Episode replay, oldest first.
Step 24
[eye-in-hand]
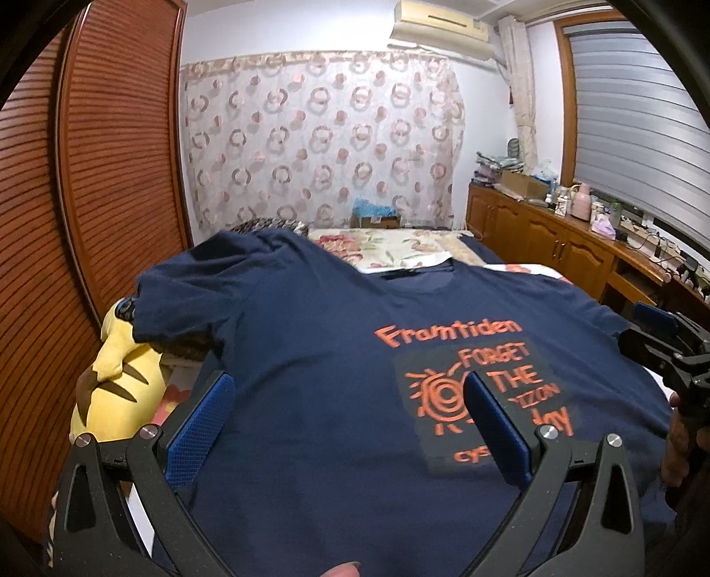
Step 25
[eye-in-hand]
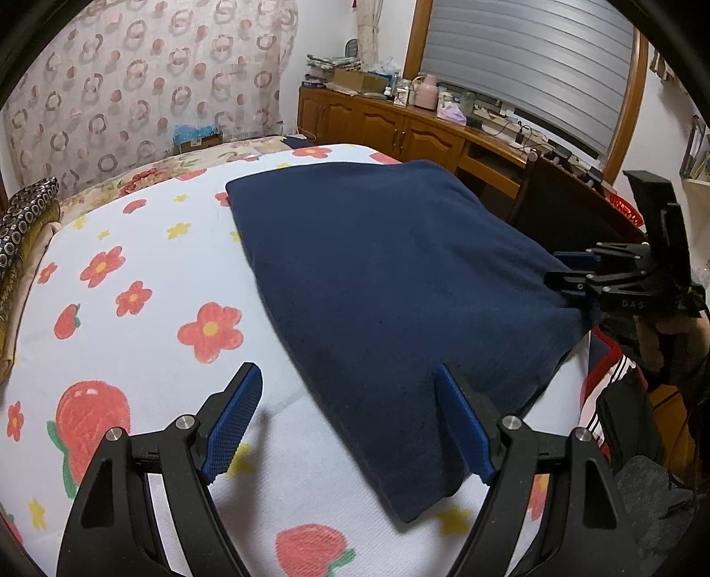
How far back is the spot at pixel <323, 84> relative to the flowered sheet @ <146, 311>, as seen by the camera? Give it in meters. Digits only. 1.35
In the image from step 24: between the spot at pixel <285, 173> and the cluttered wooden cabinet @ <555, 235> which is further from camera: spot at pixel <285, 173>
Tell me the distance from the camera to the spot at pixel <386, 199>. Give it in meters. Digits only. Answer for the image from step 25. 0.26
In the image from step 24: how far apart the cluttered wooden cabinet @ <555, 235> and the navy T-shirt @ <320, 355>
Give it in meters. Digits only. 1.59
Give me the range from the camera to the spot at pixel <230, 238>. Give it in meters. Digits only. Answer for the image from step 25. 0.22
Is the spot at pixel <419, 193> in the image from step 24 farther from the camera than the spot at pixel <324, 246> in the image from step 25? yes
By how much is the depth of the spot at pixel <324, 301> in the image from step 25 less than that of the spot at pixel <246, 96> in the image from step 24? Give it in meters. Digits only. 1.32
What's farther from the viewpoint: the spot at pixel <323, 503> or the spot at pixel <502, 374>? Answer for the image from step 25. spot at pixel <502, 374>
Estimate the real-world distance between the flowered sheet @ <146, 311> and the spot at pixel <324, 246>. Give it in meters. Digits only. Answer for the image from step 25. 0.14
